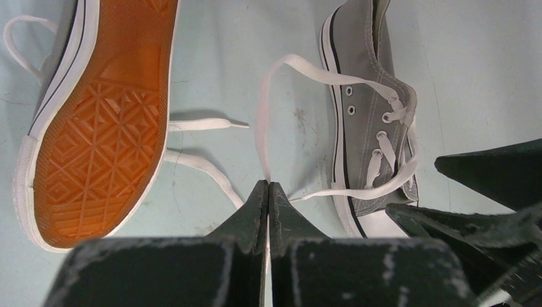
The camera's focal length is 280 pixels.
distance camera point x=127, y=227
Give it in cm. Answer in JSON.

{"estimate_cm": 24.6}

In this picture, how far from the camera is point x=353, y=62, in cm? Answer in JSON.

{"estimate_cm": 24.2}

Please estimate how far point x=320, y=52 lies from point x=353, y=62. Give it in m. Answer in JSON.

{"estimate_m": 0.051}

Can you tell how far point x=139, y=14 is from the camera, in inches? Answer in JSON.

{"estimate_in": 7.7}

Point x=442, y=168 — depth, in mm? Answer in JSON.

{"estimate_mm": 229}

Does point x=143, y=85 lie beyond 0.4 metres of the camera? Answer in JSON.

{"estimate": false}

